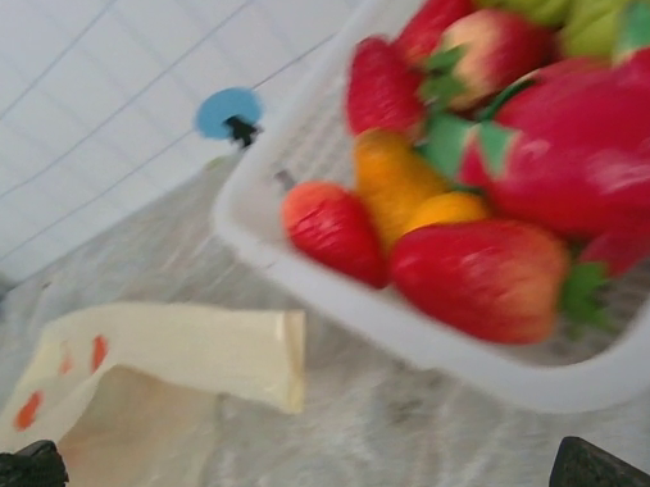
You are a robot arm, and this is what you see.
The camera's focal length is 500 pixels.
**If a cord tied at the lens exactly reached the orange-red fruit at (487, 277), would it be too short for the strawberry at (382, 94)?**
yes

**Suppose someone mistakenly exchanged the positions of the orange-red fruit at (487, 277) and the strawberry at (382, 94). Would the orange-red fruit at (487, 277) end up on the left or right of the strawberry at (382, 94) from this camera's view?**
left

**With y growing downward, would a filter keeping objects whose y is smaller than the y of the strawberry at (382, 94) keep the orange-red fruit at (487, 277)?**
no

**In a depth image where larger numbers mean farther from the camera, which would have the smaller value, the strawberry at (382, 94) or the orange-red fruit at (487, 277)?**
the orange-red fruit

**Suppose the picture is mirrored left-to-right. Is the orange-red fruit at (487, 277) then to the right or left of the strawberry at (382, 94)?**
left

